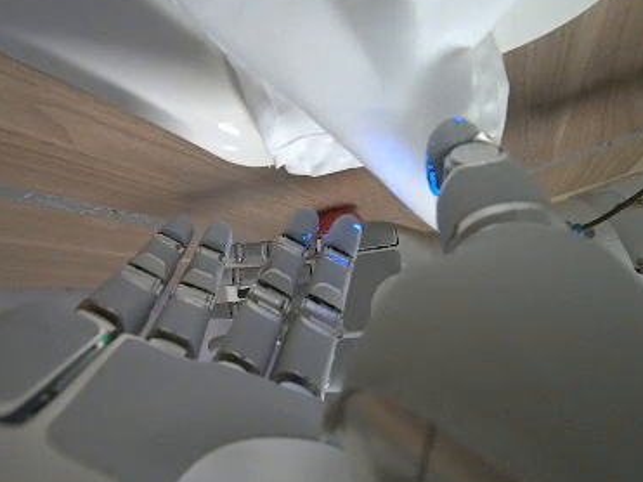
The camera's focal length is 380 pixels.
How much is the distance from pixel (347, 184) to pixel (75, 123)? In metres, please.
0.26
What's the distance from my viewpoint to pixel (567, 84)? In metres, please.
0.34
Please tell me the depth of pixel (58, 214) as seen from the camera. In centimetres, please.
29
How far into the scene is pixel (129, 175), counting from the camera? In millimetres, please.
269
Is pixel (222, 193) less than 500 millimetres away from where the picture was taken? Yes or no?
Yes.
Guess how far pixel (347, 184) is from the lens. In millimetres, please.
408
